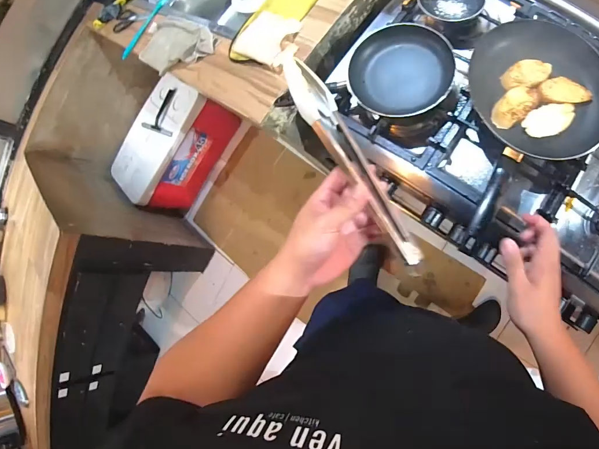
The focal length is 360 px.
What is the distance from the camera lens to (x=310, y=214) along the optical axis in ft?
1.39

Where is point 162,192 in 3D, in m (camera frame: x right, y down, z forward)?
(-0.663, -0.153, 1.618)

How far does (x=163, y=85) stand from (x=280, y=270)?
1.46 m

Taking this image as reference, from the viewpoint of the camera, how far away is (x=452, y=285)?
128.5 centimetres

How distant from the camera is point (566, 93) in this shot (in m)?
0.47

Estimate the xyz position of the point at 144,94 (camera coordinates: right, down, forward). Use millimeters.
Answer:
(-882, -691, 1732)

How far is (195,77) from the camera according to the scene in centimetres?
76.5

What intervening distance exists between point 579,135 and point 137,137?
1.69m

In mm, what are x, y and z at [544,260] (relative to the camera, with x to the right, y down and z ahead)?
(304, 45, 372)

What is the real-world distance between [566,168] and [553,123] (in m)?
0.09

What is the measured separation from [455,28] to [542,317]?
591 mm

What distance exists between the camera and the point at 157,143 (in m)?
1.47

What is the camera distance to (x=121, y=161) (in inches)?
62.48

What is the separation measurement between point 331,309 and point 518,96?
560 mm

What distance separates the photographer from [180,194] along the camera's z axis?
1.72 metres

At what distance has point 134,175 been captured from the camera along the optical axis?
5.005 ft

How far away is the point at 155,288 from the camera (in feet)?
5.46

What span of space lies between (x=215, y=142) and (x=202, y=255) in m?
0.55
